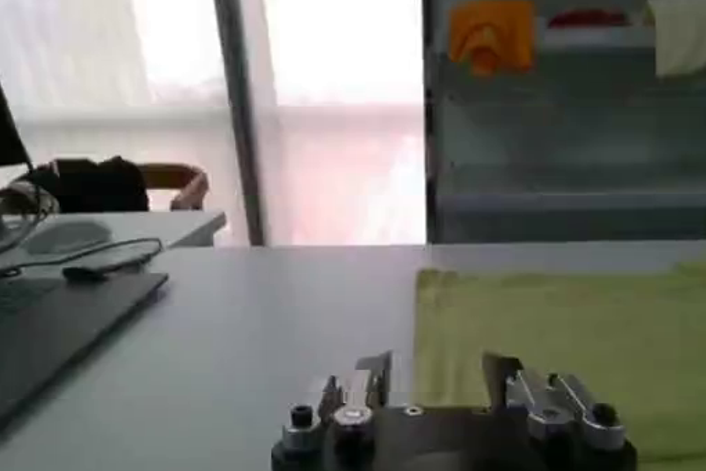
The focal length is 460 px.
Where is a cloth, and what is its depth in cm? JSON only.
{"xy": [490, 24], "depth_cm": 97.5}
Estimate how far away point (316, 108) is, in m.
1.647
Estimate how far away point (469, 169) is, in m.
1.379
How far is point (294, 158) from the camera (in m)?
1.718
